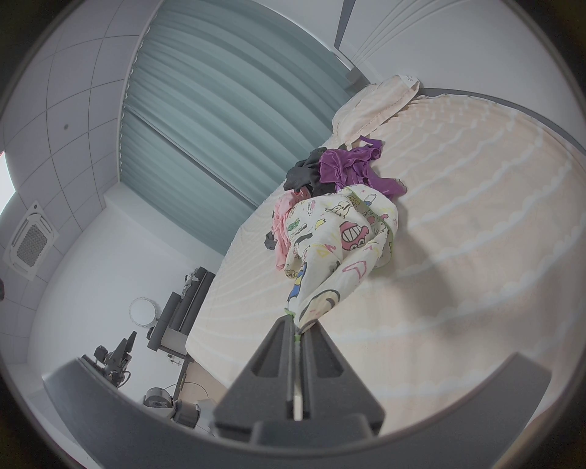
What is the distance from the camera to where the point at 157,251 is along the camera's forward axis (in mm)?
2455

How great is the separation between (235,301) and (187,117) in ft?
6.253

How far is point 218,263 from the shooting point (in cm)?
287.4

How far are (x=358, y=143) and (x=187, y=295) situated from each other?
2990mm

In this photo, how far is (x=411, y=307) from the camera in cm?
16.4

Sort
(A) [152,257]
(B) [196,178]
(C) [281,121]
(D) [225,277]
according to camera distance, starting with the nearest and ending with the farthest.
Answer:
(D) [225,277], (C) [281,121], (B) [196,178], (A) [152,257]

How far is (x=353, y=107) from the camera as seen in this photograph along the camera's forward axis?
0.669m

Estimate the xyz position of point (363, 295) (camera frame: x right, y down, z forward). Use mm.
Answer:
(115, 98, 233)

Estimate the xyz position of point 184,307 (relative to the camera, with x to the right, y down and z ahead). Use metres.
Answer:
(-1.759, 1.177, 2.138)

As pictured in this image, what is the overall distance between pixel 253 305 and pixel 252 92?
1642 millimetres

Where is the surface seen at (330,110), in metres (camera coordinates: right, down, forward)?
(0.348, -1.133, 1.192)

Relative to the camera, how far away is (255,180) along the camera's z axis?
1.752 meters

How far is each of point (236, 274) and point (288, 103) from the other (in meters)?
1.439

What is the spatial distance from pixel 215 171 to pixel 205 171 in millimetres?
141

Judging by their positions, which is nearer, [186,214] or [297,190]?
[297,190]

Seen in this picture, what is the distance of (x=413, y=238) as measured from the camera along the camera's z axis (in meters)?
0.214

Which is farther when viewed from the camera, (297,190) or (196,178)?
(196,178)

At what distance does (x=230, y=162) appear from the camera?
163.1cm

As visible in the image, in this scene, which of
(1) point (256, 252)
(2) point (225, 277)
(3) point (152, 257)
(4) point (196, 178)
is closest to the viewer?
(1) point (256, 252)

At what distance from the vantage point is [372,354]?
0.543ft

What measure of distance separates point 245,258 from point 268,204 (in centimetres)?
55.3

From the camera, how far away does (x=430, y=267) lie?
170 mm
